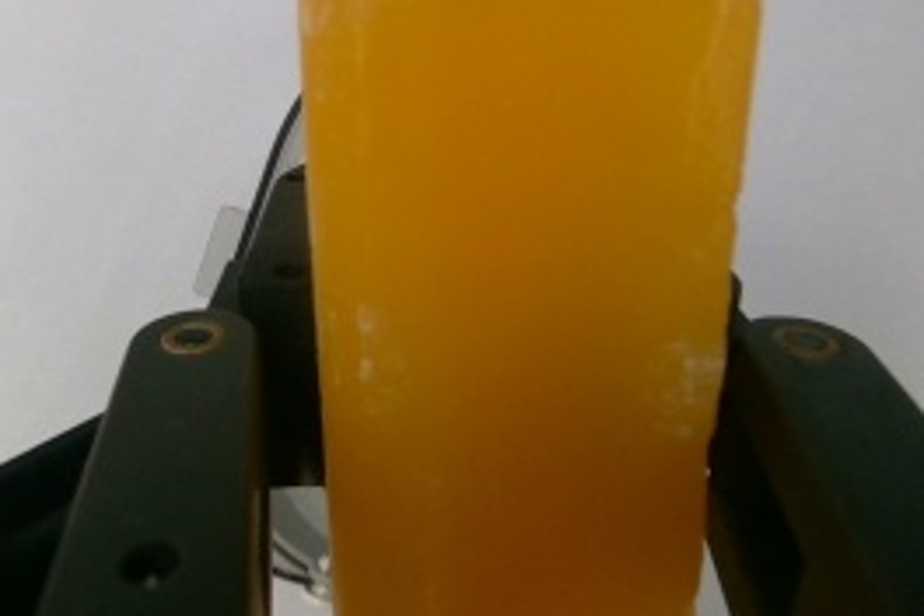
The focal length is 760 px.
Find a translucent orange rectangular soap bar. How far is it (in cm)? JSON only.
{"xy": [526, 78], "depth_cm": 6.6}
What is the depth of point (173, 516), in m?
0.06
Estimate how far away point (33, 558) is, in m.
0.07
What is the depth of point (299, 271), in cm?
9.1
